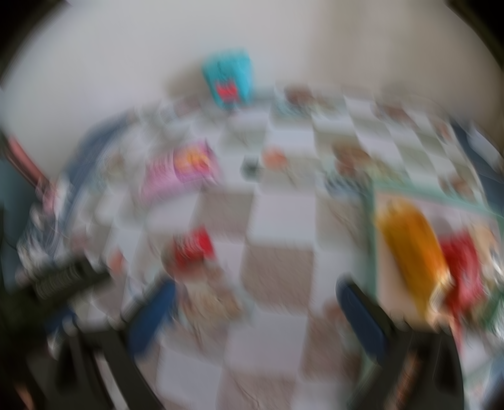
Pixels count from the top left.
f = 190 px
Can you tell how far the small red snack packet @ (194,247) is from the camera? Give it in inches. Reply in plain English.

About 7.1 inches from the camera.

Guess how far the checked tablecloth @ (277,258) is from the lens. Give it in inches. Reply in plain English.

Maybe 6.9 inches.

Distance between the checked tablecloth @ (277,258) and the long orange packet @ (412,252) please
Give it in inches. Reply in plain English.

Roughly 4.9 inches in a straight line.

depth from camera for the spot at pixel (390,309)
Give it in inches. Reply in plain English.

5.2 inches.

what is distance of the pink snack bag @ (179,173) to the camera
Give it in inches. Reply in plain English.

Roughly 8.0 inches from the viewpoint.

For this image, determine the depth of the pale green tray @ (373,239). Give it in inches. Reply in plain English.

About 5.9 inches from the camera.

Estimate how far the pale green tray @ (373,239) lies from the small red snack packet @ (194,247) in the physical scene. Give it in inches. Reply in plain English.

Around 6.6 inches.

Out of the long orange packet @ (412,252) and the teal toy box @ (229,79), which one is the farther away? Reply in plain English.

It's the teal toy box.

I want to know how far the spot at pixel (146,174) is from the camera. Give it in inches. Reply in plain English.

The depth is 10.4 inches.

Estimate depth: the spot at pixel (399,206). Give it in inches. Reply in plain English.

5.7 inches.

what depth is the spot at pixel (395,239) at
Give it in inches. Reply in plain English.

The camera is 5.6 inches from the spot at pixel (395,239).

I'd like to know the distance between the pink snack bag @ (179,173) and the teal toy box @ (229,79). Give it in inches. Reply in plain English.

The distance is about 8.0 inches.

